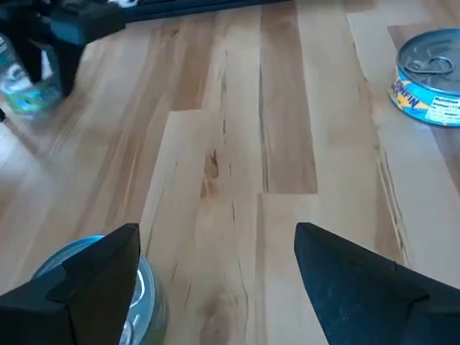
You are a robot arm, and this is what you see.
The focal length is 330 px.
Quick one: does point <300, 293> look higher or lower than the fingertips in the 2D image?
lower
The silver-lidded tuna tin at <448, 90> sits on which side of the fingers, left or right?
right
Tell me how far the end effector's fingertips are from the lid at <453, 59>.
10.4 inches
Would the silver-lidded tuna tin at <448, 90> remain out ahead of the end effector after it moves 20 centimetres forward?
no
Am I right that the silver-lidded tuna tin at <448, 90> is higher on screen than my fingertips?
yes
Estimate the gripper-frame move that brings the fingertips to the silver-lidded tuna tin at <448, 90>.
6.9 inches to the right / 1.5 inches up / 5.7 inches forward
